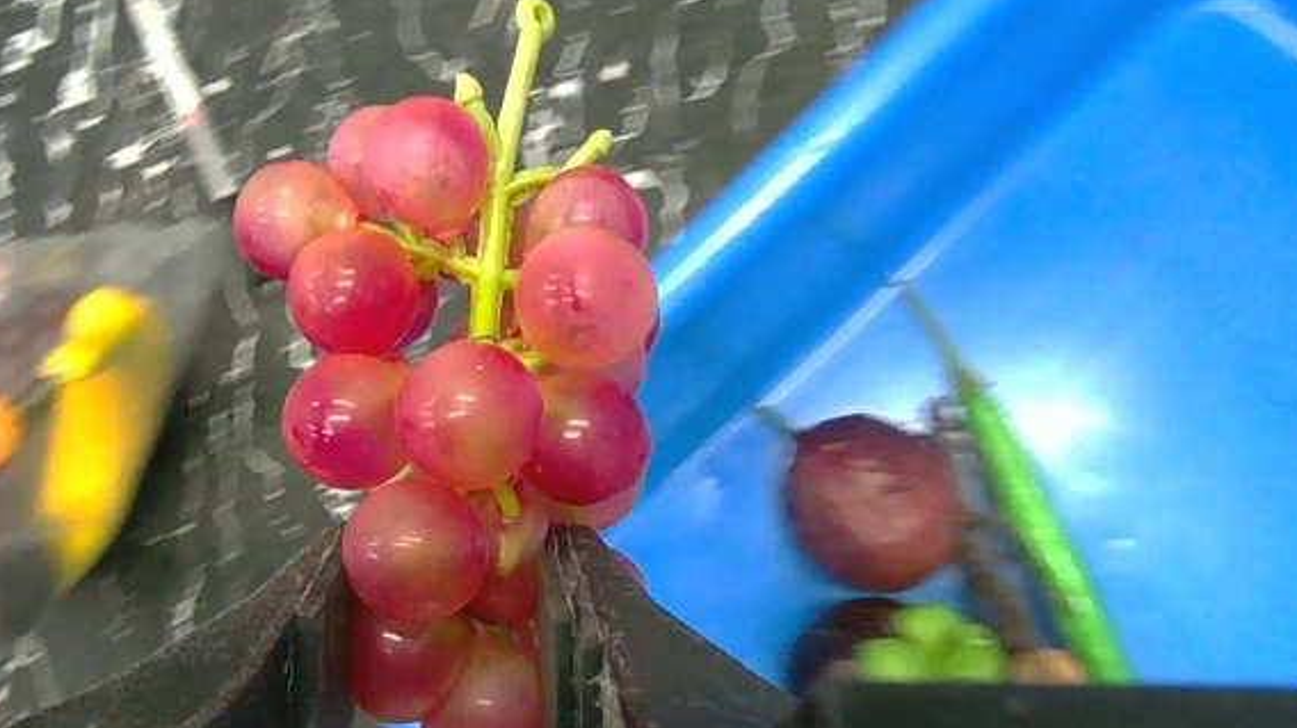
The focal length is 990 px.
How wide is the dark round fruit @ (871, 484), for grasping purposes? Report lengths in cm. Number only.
5.1

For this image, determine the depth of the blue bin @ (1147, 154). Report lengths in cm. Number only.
34.4

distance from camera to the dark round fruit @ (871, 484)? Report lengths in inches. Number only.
12.4

